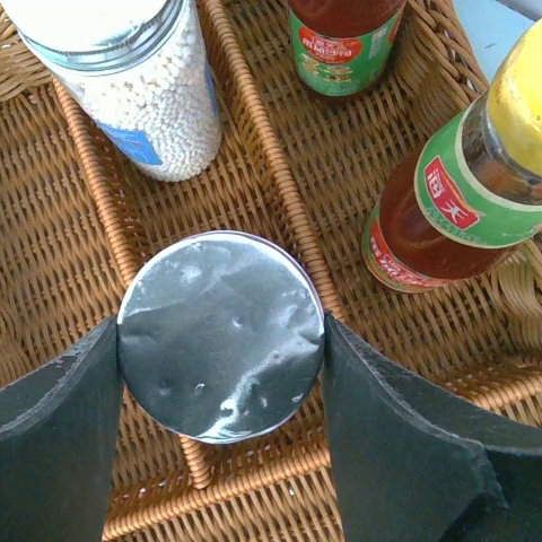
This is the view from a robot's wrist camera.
The silver-lidded jar at (219,315) vs the wicker tray at (36,220), which is nearer the lens? Reply in plain English.
Should be the silver-lidded jar.
What width must the gripper clear to close on the silver-lidded jar at (219,315) (cm)? Reply in plain English.
About 5.3 cm across.
